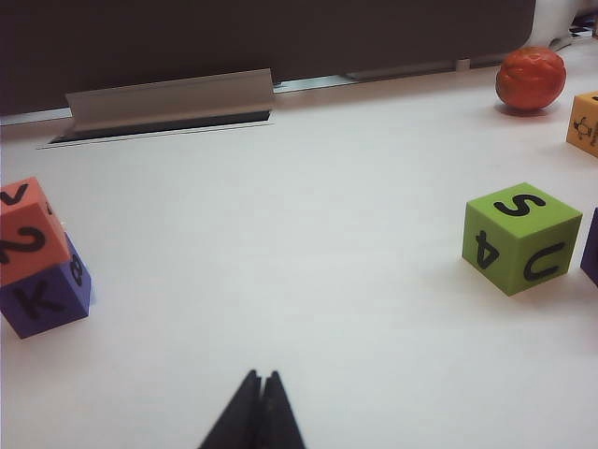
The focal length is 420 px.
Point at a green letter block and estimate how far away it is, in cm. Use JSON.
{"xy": [519, 238], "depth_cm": 26.3}
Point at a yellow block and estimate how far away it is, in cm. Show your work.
Position in the image: (584, 123)
Edge pixels: (582, 94), (582, 150)
Size in pixels = 150 - 94 = 56 px
Actual size ≈ 5.6 cm
Distance from the camera = focal length * actual size / size in pixels = 420 * 5.6 / 56 = 42.0 cm
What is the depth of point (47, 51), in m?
0.734
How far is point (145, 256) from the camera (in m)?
0.392
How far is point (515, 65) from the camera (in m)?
0.506
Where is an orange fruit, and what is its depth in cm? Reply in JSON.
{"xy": [530, 78], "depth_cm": 49.6}
